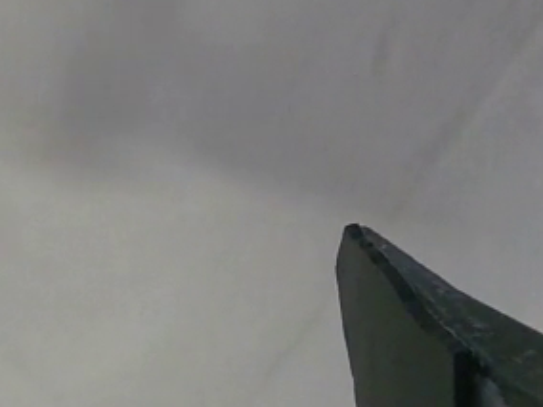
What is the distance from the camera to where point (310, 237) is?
0.201 meters

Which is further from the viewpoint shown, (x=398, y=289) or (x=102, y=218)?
(x=102, y=218)

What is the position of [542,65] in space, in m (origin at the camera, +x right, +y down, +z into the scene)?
(0.061, -0.032, 0.191)

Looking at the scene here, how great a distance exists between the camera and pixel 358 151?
19.5 centimetres

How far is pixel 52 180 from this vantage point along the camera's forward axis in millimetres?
192

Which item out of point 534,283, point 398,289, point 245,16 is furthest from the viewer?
point 534,283

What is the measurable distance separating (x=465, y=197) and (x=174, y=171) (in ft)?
0.226

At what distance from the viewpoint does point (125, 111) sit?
0.616 ft

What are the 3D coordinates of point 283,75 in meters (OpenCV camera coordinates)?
(0.002, -0.029, 0.187)

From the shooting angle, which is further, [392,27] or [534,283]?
[534,283]

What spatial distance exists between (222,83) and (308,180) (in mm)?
31

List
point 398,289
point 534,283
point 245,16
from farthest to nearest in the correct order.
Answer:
point 534,283
point 245,16
point 398,289

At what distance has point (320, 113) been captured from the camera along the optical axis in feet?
0.627

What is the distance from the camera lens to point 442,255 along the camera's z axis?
20.5 cm

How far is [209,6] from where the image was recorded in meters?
0.181

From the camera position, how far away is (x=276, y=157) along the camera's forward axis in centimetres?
19.4

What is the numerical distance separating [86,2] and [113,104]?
0.024 m

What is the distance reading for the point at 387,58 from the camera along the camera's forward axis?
18.8 centimetres

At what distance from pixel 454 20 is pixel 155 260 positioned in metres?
0.089

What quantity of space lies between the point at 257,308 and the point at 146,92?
2.37 inches

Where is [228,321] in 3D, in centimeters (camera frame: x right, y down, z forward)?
(-1.1, 2.9, 20.7)

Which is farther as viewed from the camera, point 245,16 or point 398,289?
point 245,16

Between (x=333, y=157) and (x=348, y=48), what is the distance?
0.084ft
